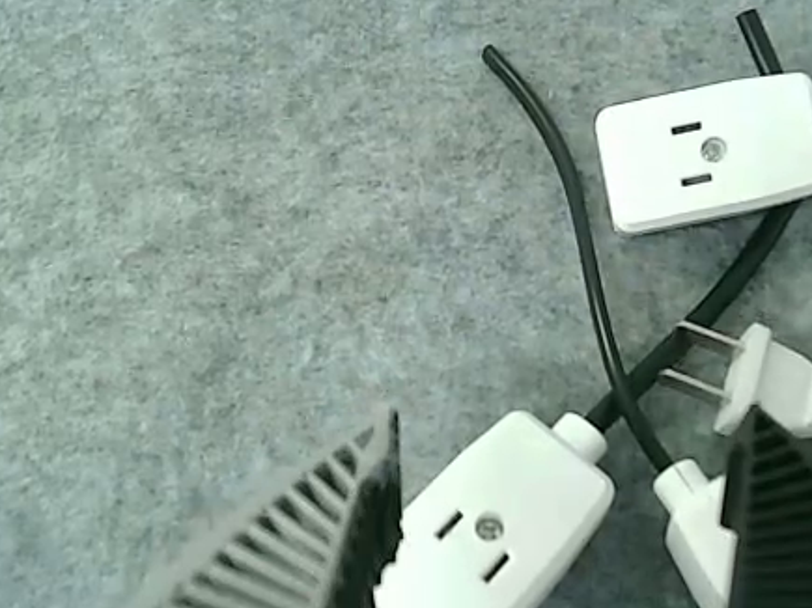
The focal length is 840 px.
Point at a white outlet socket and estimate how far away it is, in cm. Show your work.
Location: (493, 547)
Edges: (431, 483), (554, 587)
Apparent span = sqrt((554 - 431)**2 + (587 - 483)**2) = 161 px
Physical span ~ 3.0 cm
Depth = focal length * physical span / apparent span = 840 * 3.0 / 161 = 15.7 cm
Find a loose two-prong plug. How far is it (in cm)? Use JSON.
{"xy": [773, 386], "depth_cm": 17.8}
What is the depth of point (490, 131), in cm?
22.8
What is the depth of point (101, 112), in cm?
24.6
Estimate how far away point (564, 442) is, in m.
0.17
